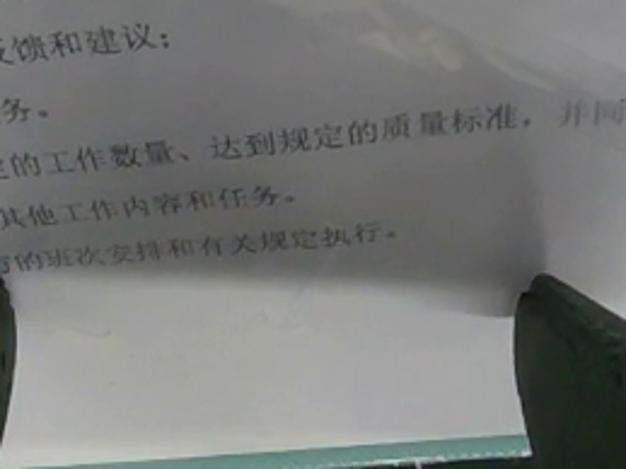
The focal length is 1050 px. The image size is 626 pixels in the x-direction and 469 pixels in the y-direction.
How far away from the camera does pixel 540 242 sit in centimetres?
14.3

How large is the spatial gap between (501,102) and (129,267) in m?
0.06

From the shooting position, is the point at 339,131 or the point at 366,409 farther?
the point at 366,409

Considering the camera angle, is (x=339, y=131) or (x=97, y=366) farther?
(x=97, y=366)

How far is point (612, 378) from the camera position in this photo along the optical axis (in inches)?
4.32

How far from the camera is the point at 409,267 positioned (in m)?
0.15

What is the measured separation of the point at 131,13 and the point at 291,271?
4.6cm

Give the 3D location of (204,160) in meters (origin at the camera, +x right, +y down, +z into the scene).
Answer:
(-0.014, -0.009, 0.131)

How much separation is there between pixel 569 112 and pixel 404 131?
2.0 centimetres

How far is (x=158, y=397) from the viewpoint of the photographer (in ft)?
0.55

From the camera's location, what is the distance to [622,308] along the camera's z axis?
0.500 feet

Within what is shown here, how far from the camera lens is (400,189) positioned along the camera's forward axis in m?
0.14

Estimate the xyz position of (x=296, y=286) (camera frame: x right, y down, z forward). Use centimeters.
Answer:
(-0.2, 0.7, 14.8)

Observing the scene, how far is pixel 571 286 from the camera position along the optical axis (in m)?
0.15

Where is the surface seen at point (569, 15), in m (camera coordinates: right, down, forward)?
(0.029, -0.025, 0.117)

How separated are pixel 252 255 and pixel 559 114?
0.04 meters

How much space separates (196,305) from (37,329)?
0.03 m

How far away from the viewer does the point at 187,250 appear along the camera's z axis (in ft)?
0.47

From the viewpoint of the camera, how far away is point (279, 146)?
129 millimetres

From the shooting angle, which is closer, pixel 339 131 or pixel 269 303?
pixel 339 131
